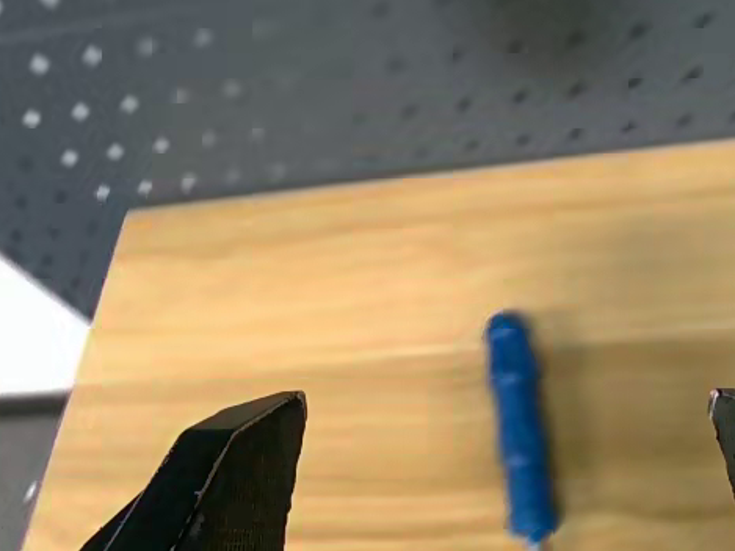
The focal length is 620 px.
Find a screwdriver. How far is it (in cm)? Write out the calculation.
Pixel: (513, 373)
Opposite edges: (507, 523), (557, 517)
Span in pixels = √((557 - 507)² + (523 - 517)²) = 50 px
Actual span ≈ 1.8 cm
Distance from the camera = focal length · actual span / span in pixels = 620 · 1.8 / 50 = 22.3 cm
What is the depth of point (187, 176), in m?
0.343
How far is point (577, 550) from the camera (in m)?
0.214
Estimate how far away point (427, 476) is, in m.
0.237
